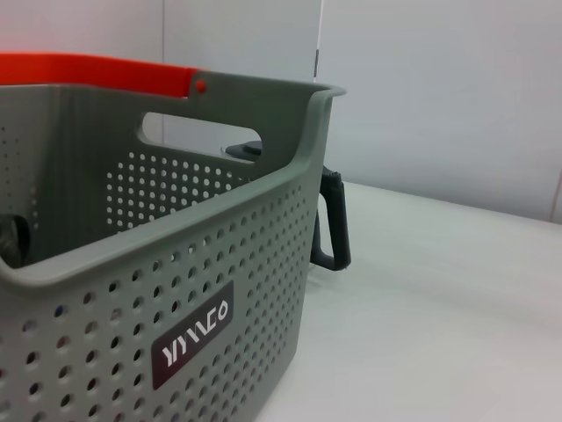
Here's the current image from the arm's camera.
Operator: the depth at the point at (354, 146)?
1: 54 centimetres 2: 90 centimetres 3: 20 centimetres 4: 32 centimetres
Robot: 2
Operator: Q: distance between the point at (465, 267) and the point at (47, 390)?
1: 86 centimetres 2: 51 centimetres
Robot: 2
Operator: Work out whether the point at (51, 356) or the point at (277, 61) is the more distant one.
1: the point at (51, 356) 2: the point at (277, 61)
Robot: 2
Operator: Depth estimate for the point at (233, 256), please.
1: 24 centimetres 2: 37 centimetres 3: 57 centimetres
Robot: 1
